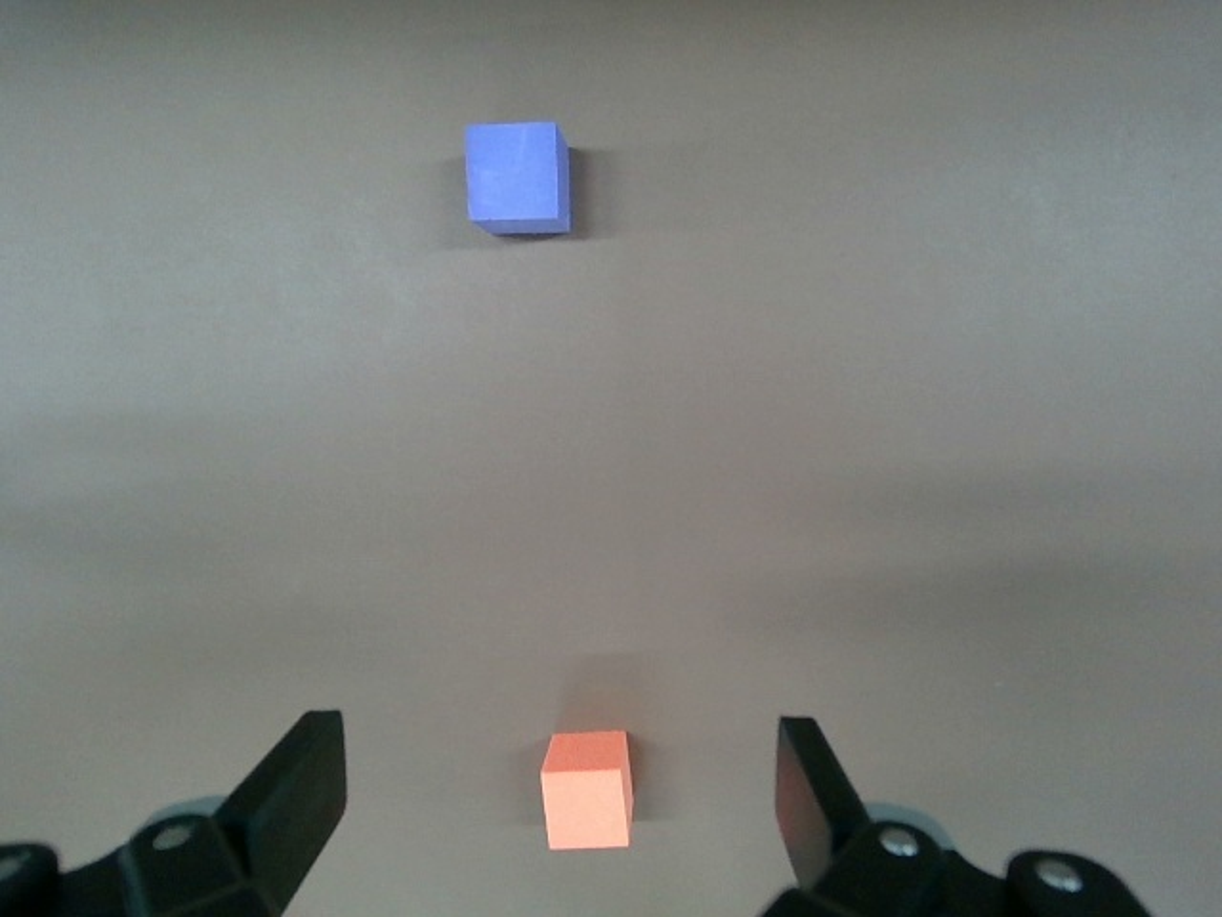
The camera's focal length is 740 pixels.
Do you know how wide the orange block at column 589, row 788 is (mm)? 69 millimeters
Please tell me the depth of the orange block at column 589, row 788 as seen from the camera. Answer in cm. 54.1 centimeters
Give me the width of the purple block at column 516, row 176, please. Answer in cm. 6.7 centimeters
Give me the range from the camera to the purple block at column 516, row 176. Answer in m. 0.475 meters
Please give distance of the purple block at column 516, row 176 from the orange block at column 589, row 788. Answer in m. 0.431 meters
